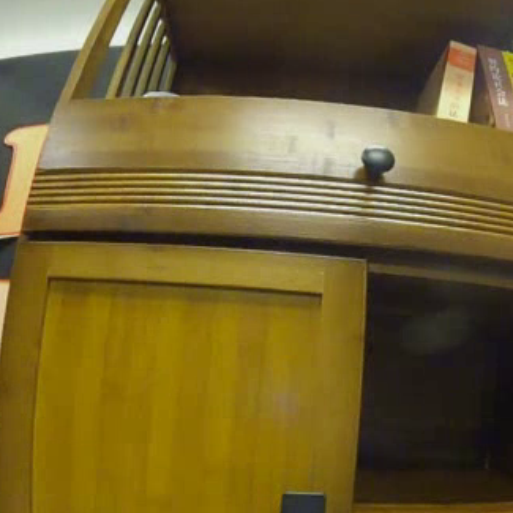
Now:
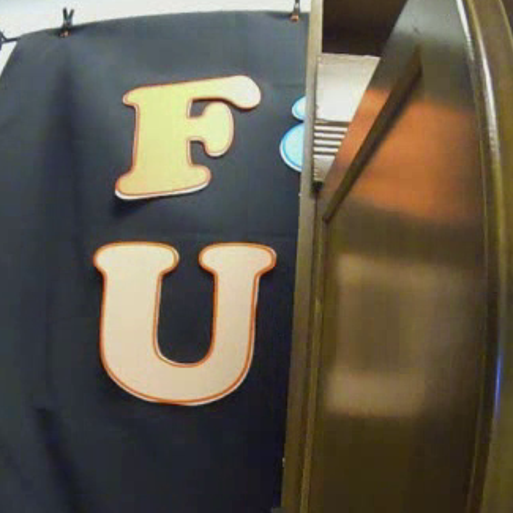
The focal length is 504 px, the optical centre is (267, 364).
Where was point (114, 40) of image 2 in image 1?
[8, 79]
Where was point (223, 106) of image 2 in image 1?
hidden
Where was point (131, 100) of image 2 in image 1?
[11, 140]
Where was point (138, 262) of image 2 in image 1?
[2, 297]
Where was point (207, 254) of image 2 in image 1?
hidden
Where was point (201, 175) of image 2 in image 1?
hidden
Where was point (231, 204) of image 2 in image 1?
hidden
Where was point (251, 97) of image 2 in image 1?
hidden
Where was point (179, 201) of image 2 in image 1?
hidden
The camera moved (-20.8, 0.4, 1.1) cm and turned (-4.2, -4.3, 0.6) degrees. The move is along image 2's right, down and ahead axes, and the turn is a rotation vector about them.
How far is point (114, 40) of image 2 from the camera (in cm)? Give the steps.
Same point in image 1: (8, 79)
Lens distortion: too large to triangulate
Depth by eye ≈ 87.1 cm
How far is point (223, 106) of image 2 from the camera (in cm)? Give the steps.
Same point in image 1: hidden, so can't triangulate
Depth by eye ≈ 84.4 cm
